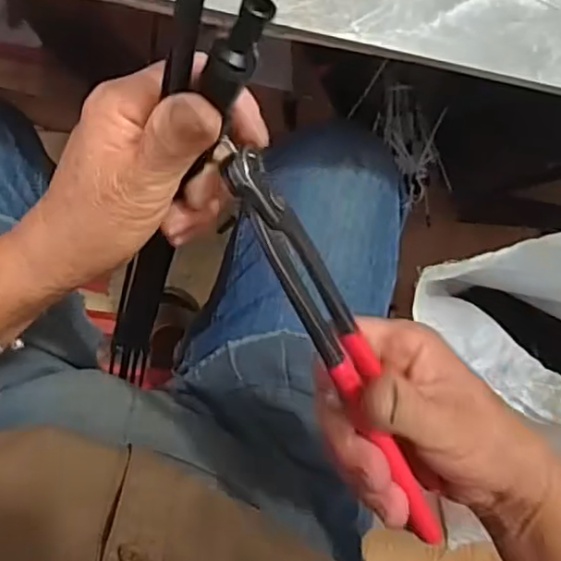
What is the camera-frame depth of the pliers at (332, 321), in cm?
28.7
